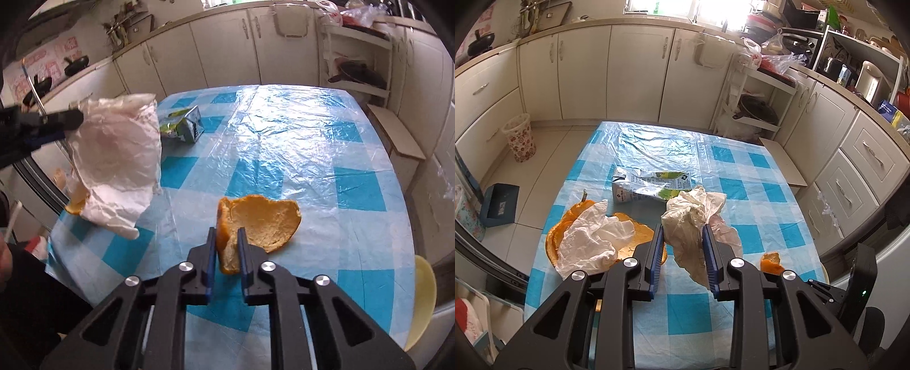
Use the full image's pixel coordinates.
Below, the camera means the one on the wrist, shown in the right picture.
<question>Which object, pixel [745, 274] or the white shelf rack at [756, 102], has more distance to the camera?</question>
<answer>the white shelf rack at [756, 102]</answer>
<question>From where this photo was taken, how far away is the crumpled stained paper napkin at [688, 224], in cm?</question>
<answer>11.4 cm</answer>
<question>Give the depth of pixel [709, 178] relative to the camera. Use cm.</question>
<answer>35.7 cm</answer>
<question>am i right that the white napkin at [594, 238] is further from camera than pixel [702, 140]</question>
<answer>no</answer>
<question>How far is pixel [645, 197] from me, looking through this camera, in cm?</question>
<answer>25.0 cm</answer>
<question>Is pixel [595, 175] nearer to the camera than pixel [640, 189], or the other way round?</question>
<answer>pixel [640, 189]</answer>
